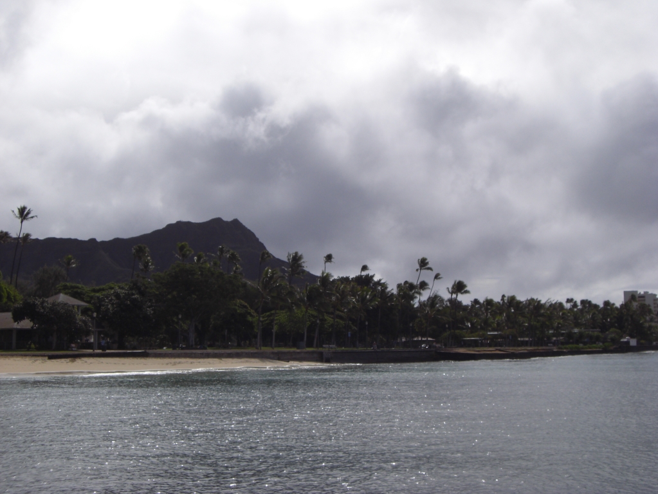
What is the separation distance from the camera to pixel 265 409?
1243 inches

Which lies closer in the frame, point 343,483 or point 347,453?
point 343,483

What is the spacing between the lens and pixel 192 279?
239 feet

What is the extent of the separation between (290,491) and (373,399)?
21.0 m

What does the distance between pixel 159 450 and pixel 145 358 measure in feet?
133

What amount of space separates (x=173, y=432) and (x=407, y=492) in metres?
11.8

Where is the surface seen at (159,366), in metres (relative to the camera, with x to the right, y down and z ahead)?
(-15.98, 11.21, 56.54)

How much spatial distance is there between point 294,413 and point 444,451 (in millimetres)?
10581

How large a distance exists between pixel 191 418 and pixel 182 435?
397cm

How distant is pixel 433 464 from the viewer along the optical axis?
1933cm

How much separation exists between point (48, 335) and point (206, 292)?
18.1m

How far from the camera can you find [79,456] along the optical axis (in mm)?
19726

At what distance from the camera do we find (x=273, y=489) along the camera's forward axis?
1638 centimetres

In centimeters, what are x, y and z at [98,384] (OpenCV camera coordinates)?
(-1587, 950, 4142)

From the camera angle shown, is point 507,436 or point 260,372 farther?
point 260,372

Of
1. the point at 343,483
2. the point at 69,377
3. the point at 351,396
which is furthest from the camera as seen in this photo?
the point at 69,377

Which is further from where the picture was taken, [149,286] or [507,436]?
[149,286]

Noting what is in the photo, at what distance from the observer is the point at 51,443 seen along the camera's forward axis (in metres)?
21.6

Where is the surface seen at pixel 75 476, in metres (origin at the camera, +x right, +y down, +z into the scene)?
(-7.28, 6.60, 17.27)

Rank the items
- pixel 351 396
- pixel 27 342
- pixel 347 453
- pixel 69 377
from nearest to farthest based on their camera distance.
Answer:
1. pixel 347 453
2. pixel 351 396
3. pixel 69 377
4. pixel 27 342

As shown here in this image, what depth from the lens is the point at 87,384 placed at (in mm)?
41513

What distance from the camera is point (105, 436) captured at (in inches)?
915

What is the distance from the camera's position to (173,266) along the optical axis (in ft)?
245
